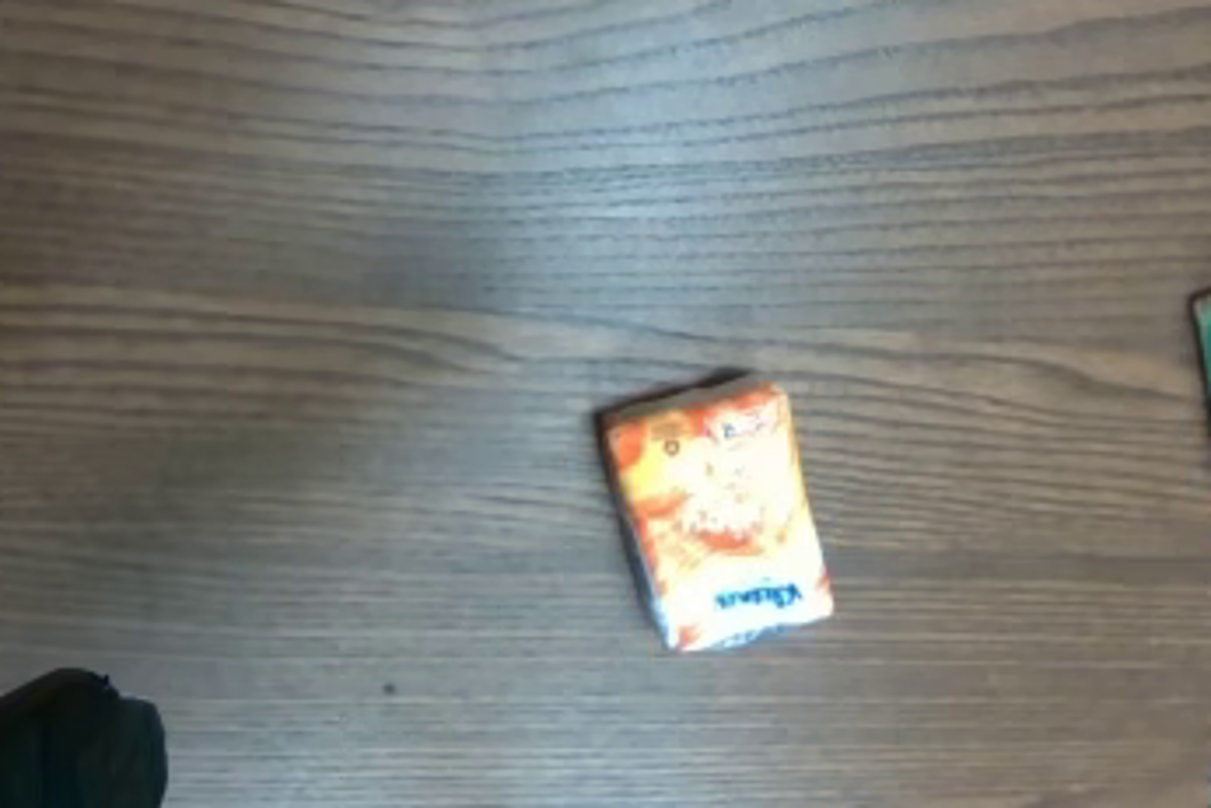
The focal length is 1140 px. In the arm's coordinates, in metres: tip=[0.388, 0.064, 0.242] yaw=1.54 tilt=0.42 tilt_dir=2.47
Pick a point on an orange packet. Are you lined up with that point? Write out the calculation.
Orange packet: pixel (701, 445)
Going straight down, the gripper lands at: (461, 351)
Gap right in the image ≈ 0.065 m
Gap up in the image ≈ -0.024 m
Image right, in the arm's axes = (cos(yaw), sin(yaw)) = (cos(1.54), sin(1.54)) = (0.031, 1.000)
Image up, in the arm's axes = (-sin(yaw), cos(yaw)) = (-1.000, 0.031)
Move = gap right · image right + gap up · image up = 0.065 · (0.031, 1.000) + (-0.024) · (-1.000, 0.031) = (0.026, 0.064) m
New position = tip + move = (0.388, 0.064) + (0.026, 0.064) = (0.414, 0.128) m
Length of the move = √(0.026² + 0.064²) = 0.069 m
Lined up (within 0.02 m)? 0.069 ≥ 0.02, so no
